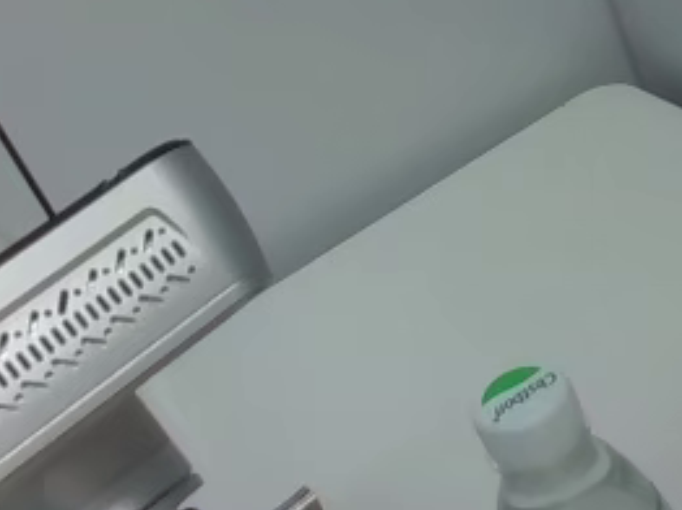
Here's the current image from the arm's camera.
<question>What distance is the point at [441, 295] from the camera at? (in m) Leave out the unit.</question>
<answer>0.868</answer>
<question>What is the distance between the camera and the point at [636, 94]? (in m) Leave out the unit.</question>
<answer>0.956</answer>
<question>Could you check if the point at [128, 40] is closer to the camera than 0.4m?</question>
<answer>no</answer>
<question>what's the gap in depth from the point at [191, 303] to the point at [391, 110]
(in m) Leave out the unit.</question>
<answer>0.534</answer>
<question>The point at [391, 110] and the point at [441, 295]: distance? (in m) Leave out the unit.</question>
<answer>0.144</answer>
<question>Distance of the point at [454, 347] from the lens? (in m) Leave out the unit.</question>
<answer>0.823</answer>
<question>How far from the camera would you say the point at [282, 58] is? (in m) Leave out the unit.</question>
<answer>0.918</answer>
